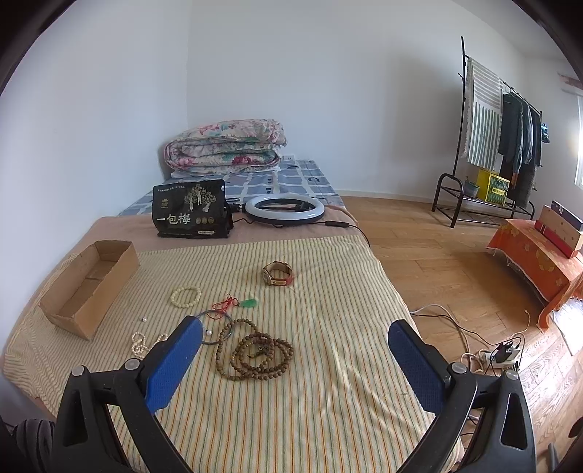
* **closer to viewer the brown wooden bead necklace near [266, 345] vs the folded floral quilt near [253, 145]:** the brown wooden bead necklace
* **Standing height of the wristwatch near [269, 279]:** 2.4 cm
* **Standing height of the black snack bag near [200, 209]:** 13.5 cm
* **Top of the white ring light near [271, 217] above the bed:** 3.7 cm
